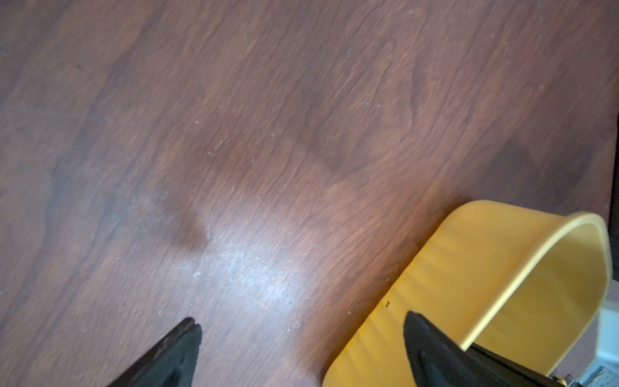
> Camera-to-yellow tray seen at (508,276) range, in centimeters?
13.5cm
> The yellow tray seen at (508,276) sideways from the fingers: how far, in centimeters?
right 12.6cm
